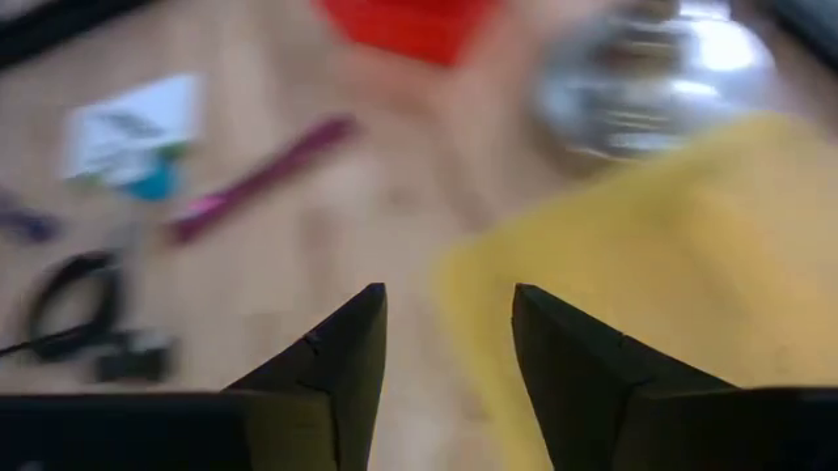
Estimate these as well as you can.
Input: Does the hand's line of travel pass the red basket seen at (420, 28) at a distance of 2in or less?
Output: No.
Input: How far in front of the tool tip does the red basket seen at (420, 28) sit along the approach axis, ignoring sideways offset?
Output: 9.6in.
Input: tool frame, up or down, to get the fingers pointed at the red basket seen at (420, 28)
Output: Up.
